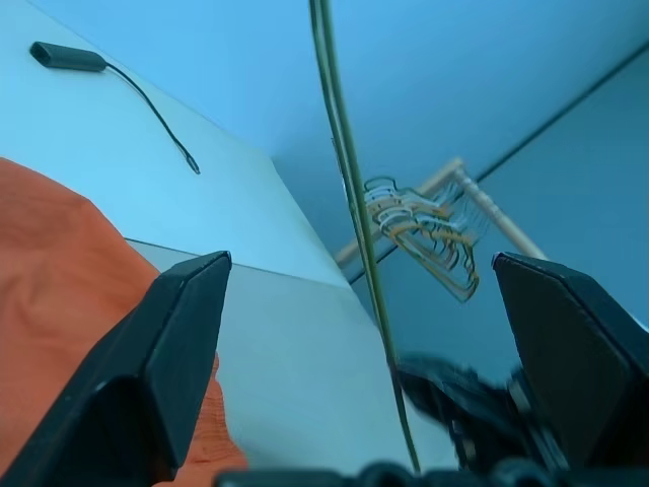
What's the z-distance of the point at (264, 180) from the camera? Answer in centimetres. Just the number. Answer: 84
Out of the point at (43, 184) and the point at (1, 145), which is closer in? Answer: point at (43, 184)
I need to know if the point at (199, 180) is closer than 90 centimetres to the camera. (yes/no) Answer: yes
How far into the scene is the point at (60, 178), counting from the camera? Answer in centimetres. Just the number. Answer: 34
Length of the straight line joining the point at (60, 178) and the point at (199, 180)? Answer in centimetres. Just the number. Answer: 24
